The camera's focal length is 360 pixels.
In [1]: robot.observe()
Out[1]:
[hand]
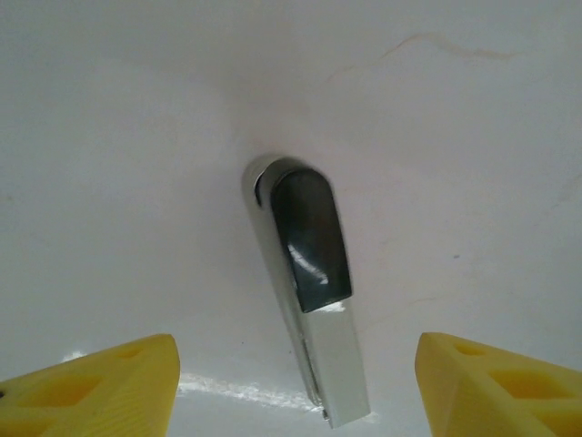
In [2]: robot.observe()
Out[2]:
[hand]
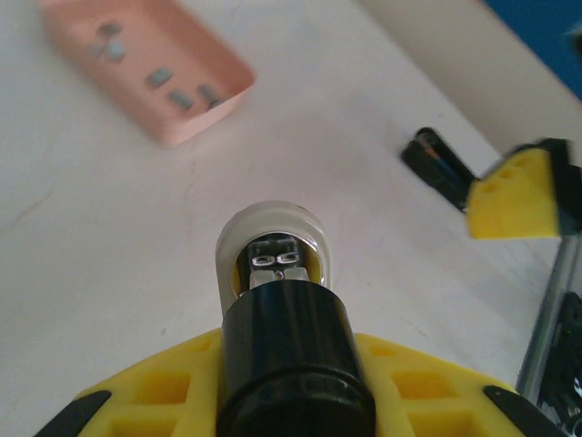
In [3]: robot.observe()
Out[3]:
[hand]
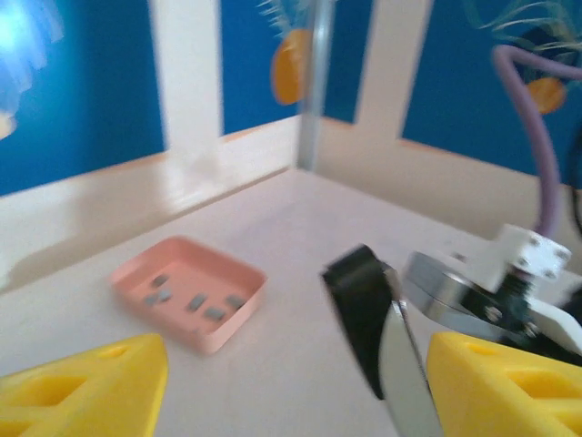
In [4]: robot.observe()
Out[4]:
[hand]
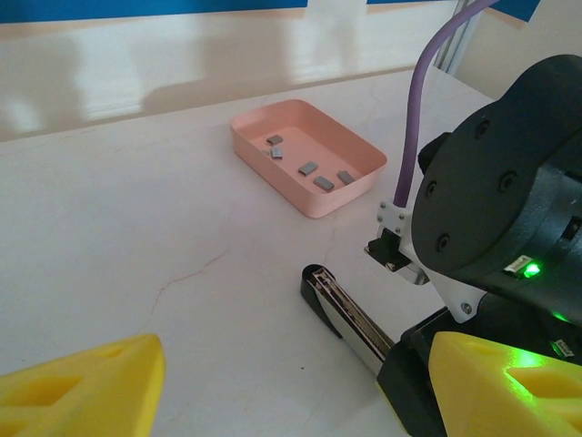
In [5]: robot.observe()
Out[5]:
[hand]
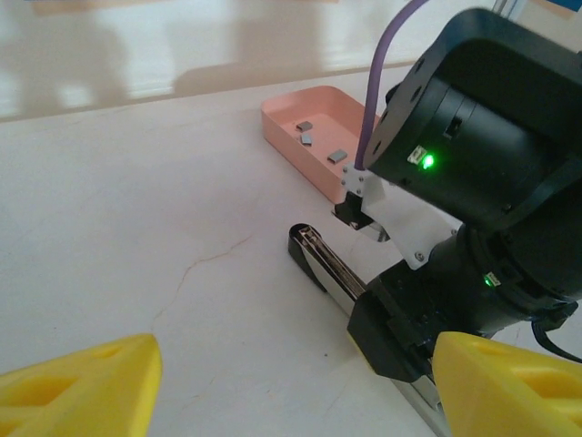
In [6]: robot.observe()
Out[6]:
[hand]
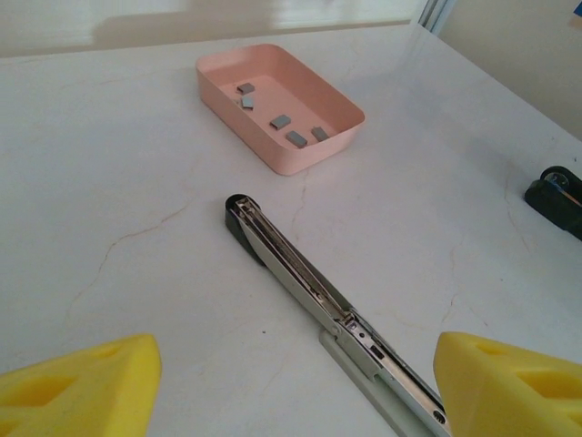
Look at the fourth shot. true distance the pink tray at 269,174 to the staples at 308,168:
63 millimeters.
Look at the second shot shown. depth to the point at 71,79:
328 millimeters.
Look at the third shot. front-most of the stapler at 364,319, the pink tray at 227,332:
The stapler.
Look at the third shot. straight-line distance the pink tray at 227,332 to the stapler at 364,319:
316 millimeters.
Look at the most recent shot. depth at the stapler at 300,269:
287 millimeters.
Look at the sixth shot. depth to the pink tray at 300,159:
369 millimeters.
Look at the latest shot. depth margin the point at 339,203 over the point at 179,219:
55 millimeters.
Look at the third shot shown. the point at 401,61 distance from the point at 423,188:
271 millimeters.
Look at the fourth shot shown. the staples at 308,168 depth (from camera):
466 millimeters.
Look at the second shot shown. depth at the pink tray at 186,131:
330 millimeters.
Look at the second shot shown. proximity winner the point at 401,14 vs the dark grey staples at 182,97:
The dark grey staples at 182,97.
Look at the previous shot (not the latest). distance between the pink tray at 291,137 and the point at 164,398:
288 millimeters.
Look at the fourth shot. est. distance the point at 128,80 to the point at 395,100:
443 millimeters.
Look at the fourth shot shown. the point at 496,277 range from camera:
97 millimeters.
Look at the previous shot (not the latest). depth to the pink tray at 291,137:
414 millimeters.
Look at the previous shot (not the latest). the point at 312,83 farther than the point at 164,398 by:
344 millimeters.
